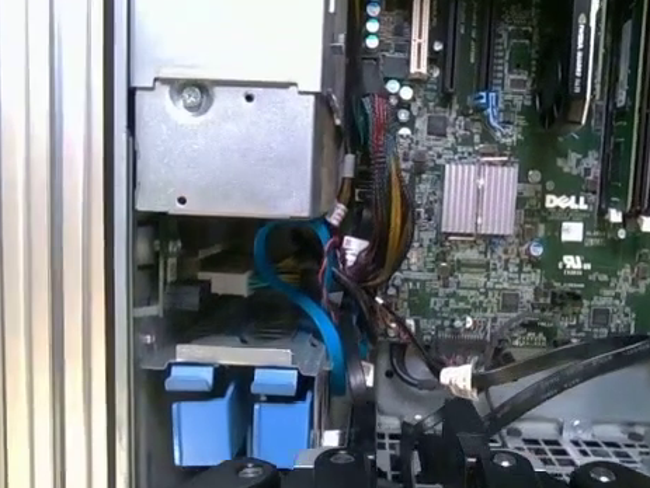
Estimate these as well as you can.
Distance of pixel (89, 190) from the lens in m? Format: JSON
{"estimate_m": 0.372}
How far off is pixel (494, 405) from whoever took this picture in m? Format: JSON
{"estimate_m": 0.327}
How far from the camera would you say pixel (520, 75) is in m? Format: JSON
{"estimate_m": 0.322}
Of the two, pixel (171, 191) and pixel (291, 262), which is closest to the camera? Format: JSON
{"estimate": "pixel (171, 191)"}
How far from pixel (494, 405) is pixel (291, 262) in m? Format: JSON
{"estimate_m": 0.154}
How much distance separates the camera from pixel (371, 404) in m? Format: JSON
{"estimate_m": 0.250}
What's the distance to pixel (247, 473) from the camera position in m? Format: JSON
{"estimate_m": 0.111}
